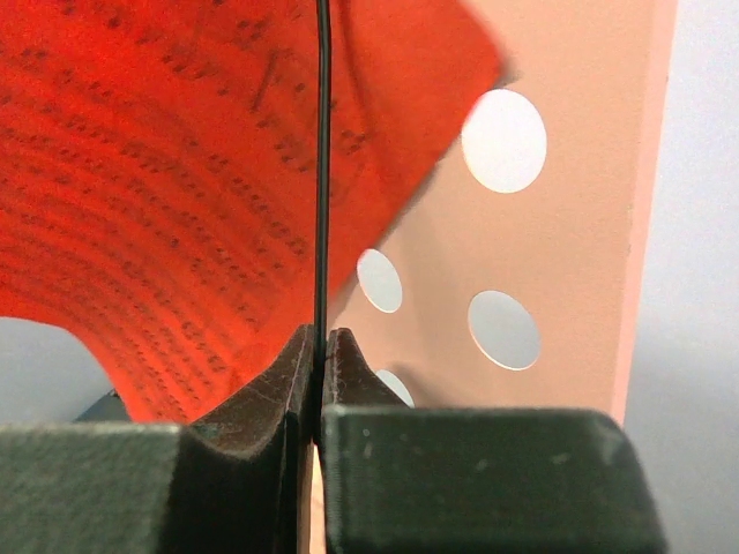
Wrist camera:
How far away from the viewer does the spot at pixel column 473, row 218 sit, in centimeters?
11.7 cm.
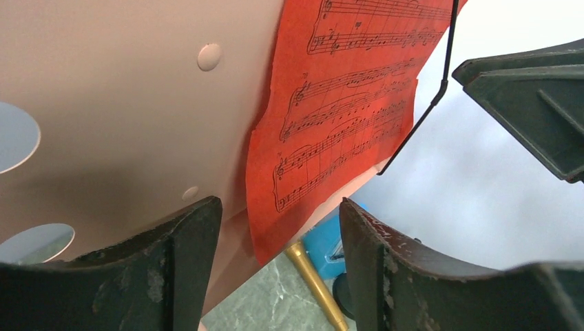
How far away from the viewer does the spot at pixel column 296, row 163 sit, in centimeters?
16.4 cm.
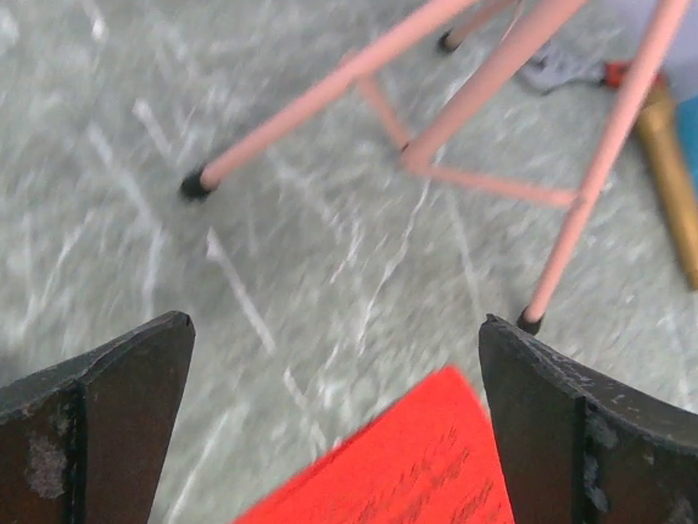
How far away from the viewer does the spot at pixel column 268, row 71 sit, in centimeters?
44.6 cm.
